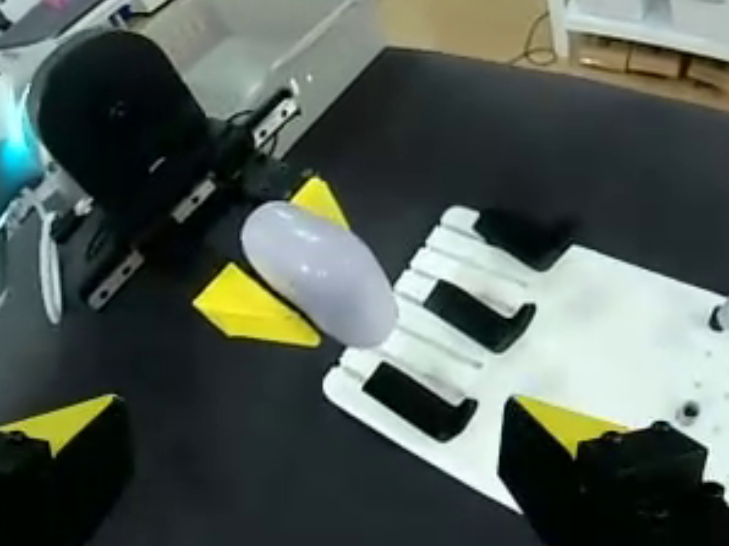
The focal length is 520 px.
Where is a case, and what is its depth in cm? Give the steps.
Pixel: (319, 273)
Endpoints: (252, 211), (390, 328)
Size in pixels = √((390 − 252)² + (328 − 211)²) = 181 px
True size ≈ 5.5 cm
Depth = focal length × true size / size in pixels = 520 × 5.5 / 181 = 15.8 cm
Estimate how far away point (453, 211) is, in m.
0.355
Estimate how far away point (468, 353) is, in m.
0.283
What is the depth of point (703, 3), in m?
1.124
